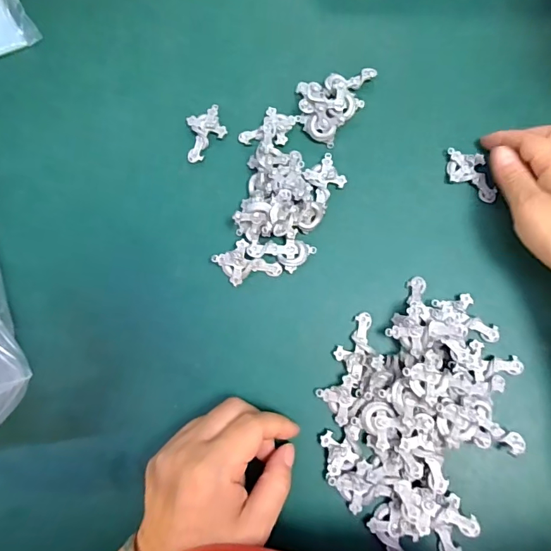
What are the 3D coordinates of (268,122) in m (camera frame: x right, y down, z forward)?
(-0.005, -0.127, 0.358)

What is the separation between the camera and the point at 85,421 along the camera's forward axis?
333mm

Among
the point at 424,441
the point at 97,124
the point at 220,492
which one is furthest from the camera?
the point at 97,124

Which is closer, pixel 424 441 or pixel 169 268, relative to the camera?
pixel 424 441

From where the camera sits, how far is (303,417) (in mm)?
327

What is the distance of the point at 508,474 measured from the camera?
0.32 meters

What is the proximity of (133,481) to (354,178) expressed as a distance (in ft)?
0.90

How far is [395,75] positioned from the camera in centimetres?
36.4

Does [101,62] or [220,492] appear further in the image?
[101,62]

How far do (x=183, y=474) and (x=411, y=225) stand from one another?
234 millimetres

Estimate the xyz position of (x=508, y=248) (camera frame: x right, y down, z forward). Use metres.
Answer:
(0.179, -0.022, 0.339)

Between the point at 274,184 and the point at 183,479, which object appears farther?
the point at 274,184

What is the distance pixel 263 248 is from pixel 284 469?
0.490ft

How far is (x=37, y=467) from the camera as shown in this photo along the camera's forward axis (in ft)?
1.06

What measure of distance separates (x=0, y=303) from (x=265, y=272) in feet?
0.64

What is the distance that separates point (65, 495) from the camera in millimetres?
324

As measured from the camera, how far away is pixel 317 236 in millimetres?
345

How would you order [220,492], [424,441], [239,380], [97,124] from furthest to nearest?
[97,124], [239,380], [424,441], [220,492]

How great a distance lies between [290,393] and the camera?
33.0 centimetres

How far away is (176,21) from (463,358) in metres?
0.37

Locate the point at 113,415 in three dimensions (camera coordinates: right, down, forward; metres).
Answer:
(-0.116, 0.099, 0.334)

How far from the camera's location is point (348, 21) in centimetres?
37.5

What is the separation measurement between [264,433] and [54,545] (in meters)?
0.17
